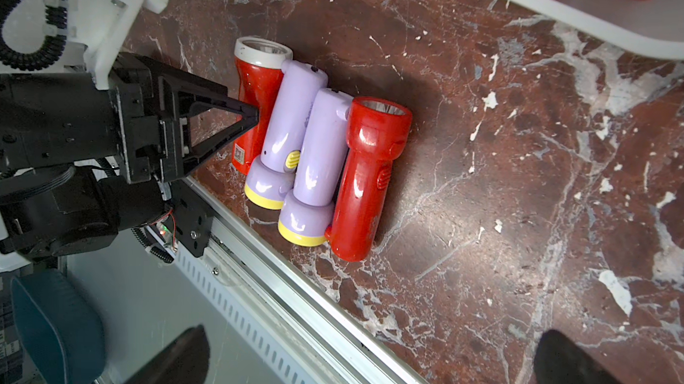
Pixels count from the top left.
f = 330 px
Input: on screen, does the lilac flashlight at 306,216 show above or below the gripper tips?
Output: above
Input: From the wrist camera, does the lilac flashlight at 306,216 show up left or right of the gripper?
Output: left
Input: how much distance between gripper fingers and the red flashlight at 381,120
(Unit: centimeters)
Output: 14.5
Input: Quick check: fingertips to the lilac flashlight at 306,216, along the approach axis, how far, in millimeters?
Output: 158
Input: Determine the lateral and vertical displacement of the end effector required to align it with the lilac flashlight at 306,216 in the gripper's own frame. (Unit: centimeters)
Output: left by 5.2, down by 7.6
